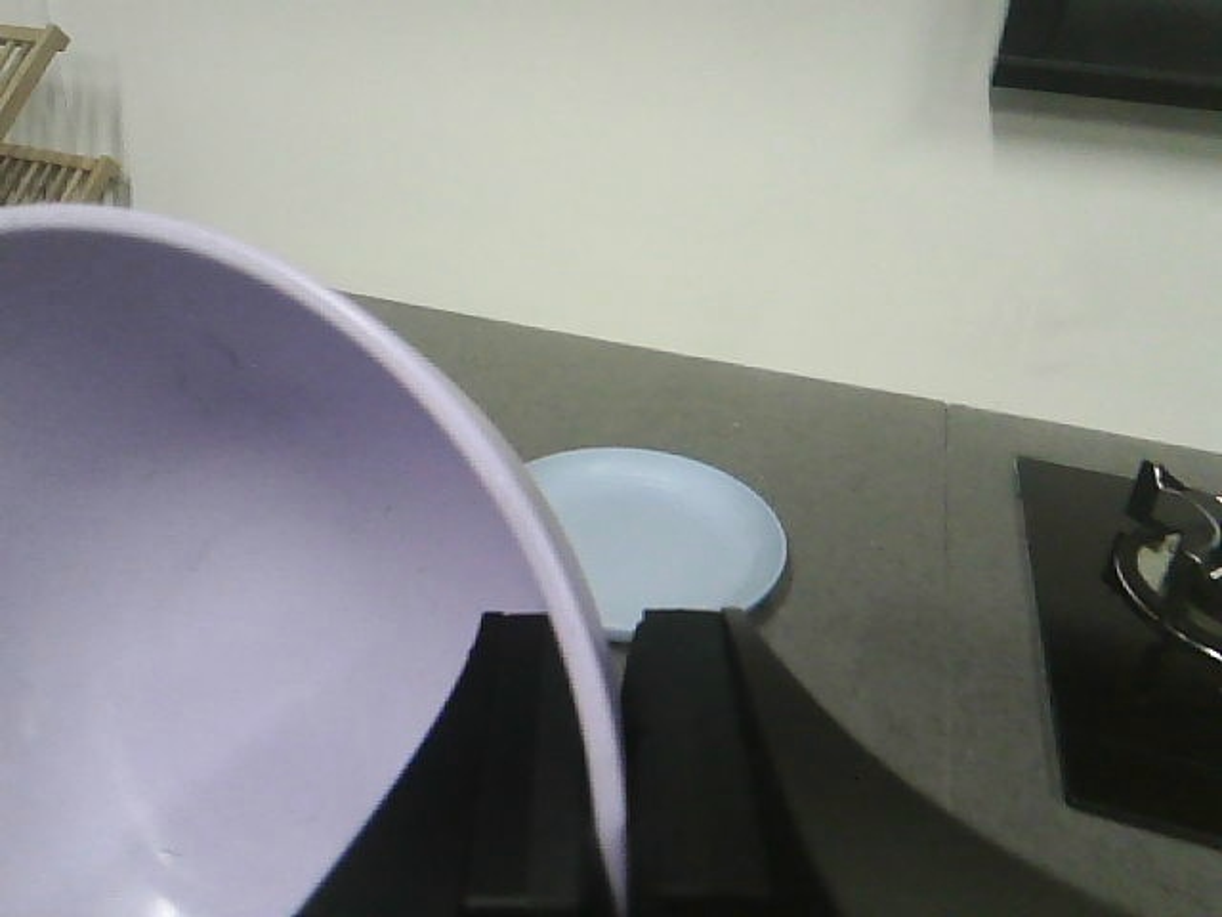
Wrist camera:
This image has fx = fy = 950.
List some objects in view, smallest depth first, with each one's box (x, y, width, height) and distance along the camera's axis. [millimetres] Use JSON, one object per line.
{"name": "light blue plate", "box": [529, 447, 258, 195], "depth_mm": 684}
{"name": "wooden dish rack", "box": [0, 25, 120, 181], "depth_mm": 1122}

